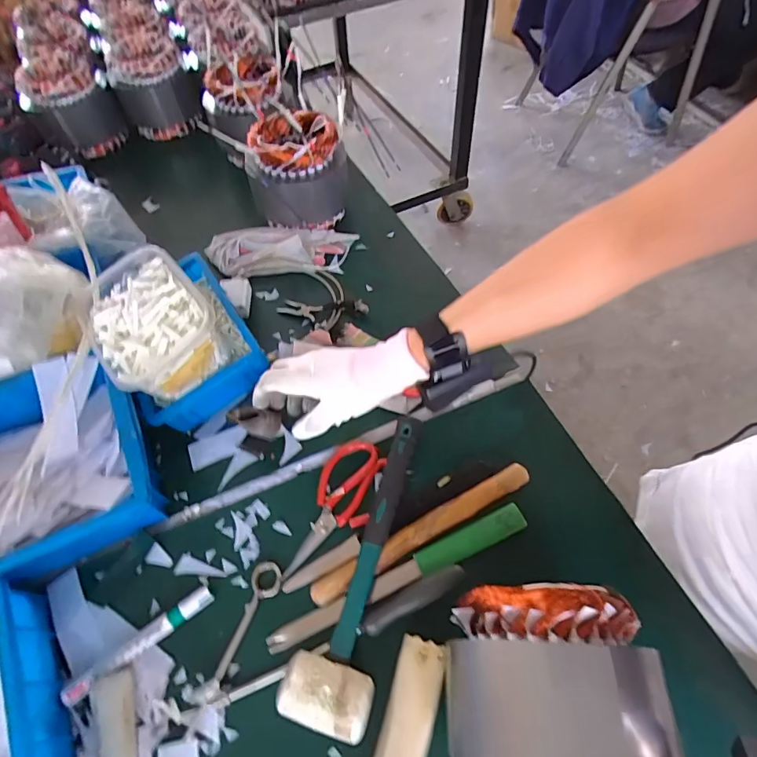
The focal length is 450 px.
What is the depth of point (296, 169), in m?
0.623
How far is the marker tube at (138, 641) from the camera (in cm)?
42.3
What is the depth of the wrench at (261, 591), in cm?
42.7
